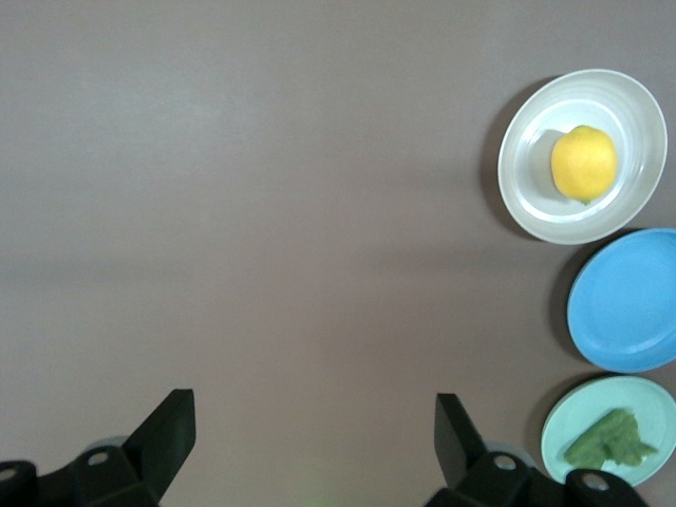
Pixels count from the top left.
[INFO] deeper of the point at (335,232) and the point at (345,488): the point at (345,488)
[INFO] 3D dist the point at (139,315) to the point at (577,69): 613 mm
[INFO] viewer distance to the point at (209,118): 470 mm
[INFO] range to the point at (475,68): 465 mm
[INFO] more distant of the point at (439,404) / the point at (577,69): the point at (577,69)
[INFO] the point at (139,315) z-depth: 531 mm
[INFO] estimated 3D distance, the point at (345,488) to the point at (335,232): 393 mm
